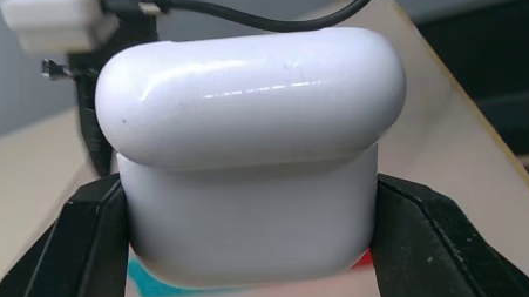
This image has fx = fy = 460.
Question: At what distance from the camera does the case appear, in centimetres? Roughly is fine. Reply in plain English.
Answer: It's roughly 7 cm from the lens.

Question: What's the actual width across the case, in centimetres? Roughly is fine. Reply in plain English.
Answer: That'd be about 5 cm.

